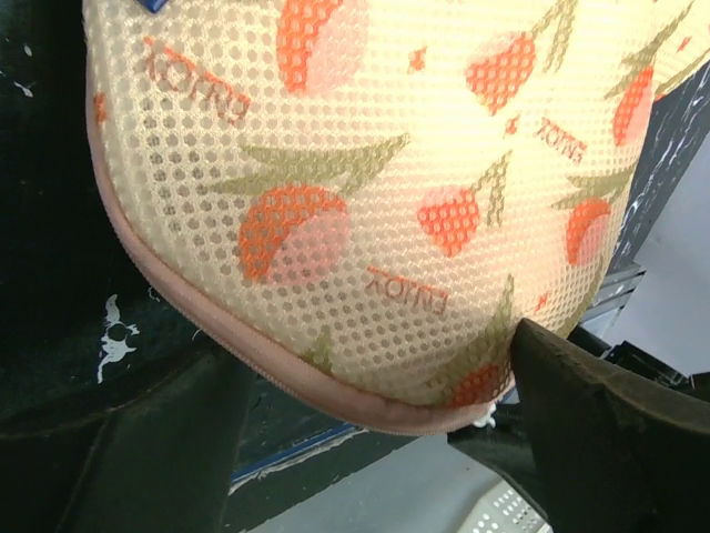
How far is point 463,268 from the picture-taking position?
128 millimetres

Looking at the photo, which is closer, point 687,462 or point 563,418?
point 687,462

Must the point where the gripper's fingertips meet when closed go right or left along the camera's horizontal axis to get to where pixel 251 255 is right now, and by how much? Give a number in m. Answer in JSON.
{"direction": "left", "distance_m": 0.031}

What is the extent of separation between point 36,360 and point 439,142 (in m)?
0.130

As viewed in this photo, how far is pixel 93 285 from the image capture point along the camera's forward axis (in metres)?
0.144

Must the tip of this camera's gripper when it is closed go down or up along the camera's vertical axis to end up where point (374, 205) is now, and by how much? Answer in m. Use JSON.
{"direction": "up", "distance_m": 0.034}

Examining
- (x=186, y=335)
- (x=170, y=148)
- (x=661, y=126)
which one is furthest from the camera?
(x=661, y=126)

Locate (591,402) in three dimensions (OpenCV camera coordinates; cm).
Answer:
(4.6, 2.7, 9.0)

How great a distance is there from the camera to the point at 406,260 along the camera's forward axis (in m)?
0.120

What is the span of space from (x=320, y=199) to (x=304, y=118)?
0.018 m

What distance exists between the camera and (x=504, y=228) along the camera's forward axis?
134 mm

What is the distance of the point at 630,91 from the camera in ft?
0.485

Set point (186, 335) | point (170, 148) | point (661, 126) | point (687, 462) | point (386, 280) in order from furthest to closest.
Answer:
1. point (661, 126)
2. point (186, 335)
3. point (386, 280)
4. point (170, 148)
5. point (687, 462)

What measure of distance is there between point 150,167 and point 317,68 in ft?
0.134

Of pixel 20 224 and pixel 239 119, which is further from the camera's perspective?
pixel 20 224

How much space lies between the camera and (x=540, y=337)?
12.5 cm

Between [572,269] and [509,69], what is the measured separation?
0.067 meters

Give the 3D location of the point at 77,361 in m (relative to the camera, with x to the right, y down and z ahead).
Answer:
(-0.085, 0.029, 0.153)

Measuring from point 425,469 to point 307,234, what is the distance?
39.9cm

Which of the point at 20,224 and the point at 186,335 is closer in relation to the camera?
the point at 20,224

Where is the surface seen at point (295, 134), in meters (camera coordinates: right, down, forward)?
(-0.013, -0.028, 0.105)

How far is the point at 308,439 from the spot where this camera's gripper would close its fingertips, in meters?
0.151

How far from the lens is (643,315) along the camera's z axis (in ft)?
2.097

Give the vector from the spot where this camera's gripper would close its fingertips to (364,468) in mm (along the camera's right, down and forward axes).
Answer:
(-2, 126, 194)

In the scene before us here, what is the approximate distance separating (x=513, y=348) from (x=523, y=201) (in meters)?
0.044

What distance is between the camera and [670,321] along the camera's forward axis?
61.3 centimetres

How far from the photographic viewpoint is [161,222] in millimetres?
96
